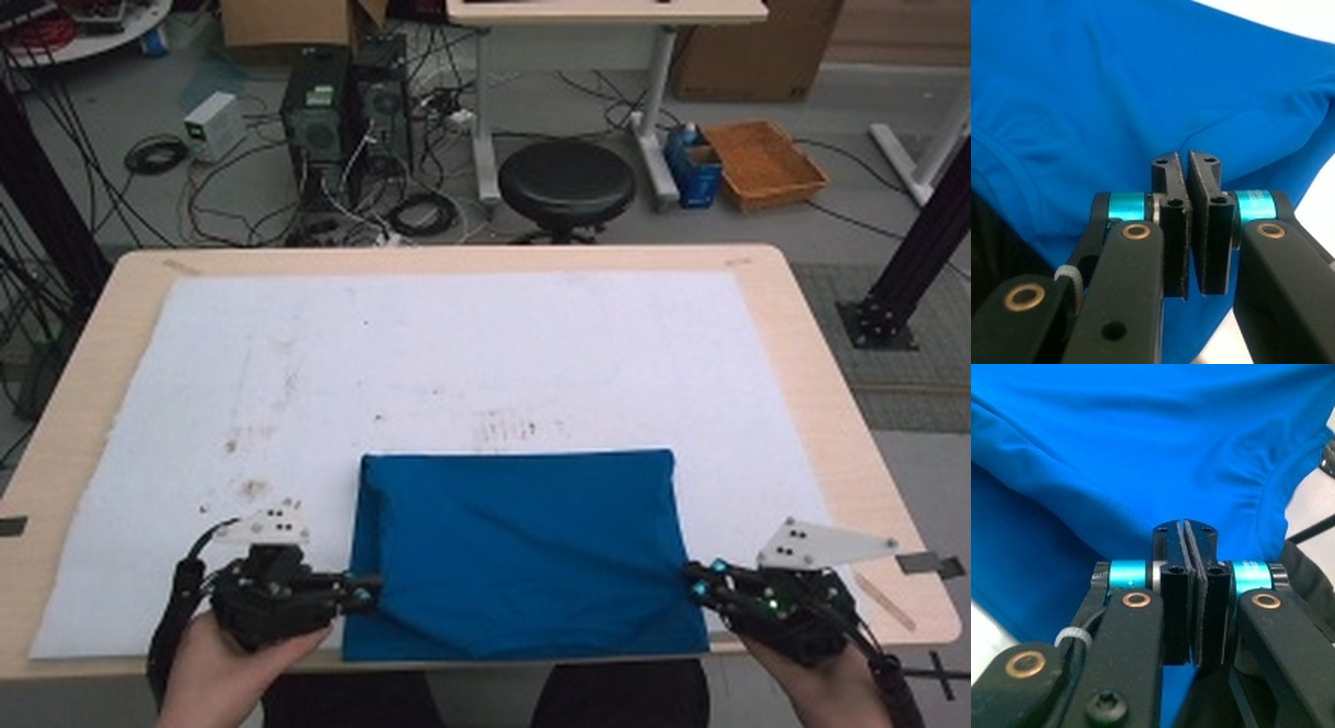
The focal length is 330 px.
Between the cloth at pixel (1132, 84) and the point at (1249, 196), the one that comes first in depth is the point at (1249, 196).
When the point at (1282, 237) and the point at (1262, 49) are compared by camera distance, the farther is the point at (1262, 49).
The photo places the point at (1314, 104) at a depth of 191 mm.
